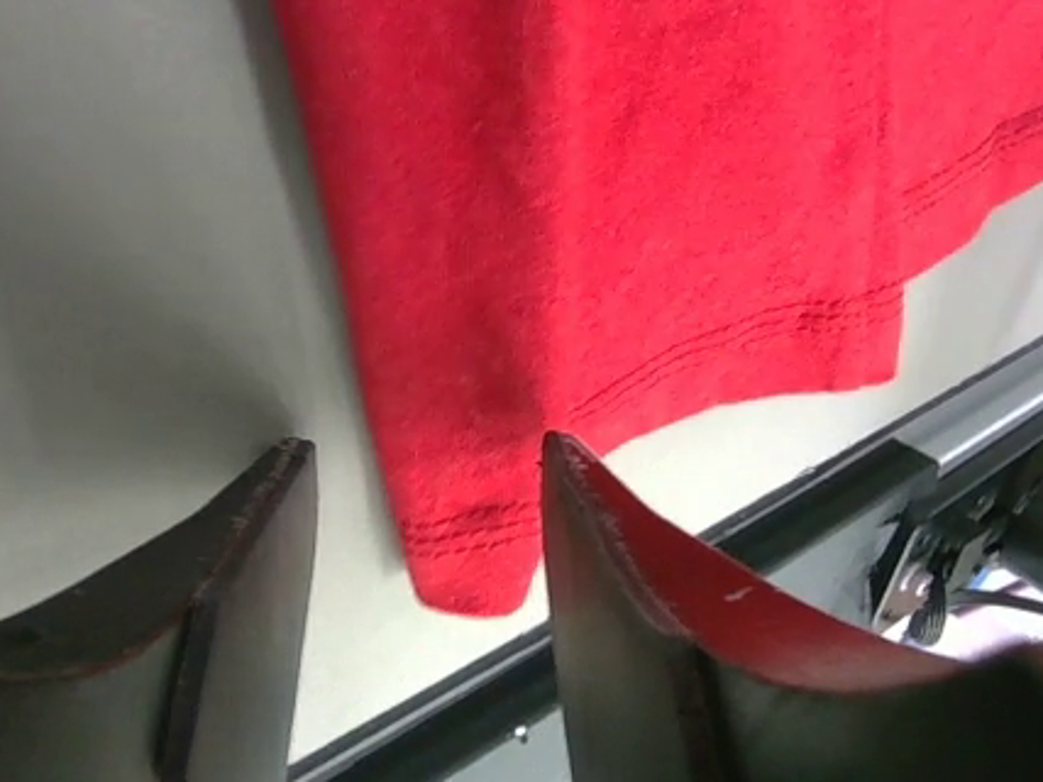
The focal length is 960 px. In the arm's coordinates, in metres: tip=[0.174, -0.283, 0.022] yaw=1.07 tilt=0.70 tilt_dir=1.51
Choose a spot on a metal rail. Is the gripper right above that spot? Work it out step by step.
Metal rail: at (992, 419)
Going straight down, the gripper lands at: (398, 433)
Gap right in the image: about 0.272 m
Gap up in the image: about -0.133 m
Image right, in the arm's axes = (cos(yaw), sin(yaw)) = (cos(1.07), sin(1.07)) = (0.480, 0.877)
Image up, in the arm's axes = (-sin(yaw), cos(yaw)) = (-0.877, 0.480)
Move = gap right * image right + gap up * image up = 0.272 * (0.480, 0.877) + (-0.133) * (-0.877, 0.480) = (0.247, 0.175) m
Target = tip + move = (0.174, -0.283) + (0.247, 0.175) = (0.421, -0.108) m
Length of the move = sqrt(0.247^2 + 0.175^2) = 0.303 m
Lined up (within 0.02 m)? 0.303 >= 0.02, so no
